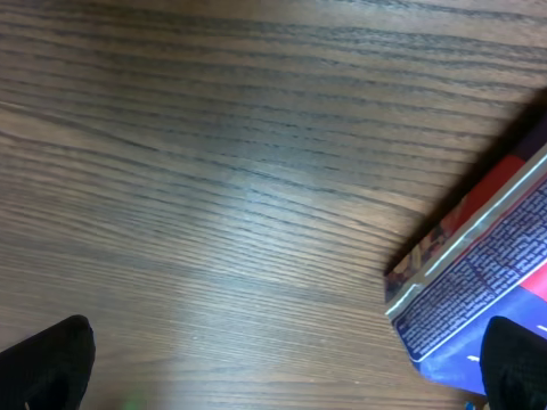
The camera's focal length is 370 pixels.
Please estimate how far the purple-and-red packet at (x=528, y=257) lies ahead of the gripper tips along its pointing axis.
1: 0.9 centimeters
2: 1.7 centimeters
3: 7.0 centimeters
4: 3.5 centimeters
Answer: 4
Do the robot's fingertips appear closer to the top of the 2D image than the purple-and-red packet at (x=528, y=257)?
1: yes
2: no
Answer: 2
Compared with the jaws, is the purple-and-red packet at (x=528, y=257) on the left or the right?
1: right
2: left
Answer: 1
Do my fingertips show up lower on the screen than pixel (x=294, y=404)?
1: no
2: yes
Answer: 1
